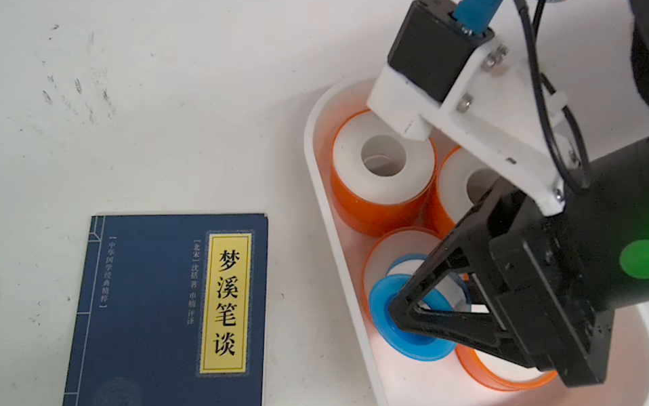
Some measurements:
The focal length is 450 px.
> Tell me: point (417, 165) or point (494, 97), which is nearer the camera?
point (494, 97)
> Distance from point (173, 171) to point (528, 72)? Measure in millimetres.
270 millimeters
> I need to know which of point (284, 50) and point (528, 72) is farther from the camera.
point (284, 50)
> What's farther from the viewpoint: point (54, 68) or point (152, 220)?
point (54, 68)
> What's the range from the camera to point (173, 171)? Measure in millimetres.
361 millimeters
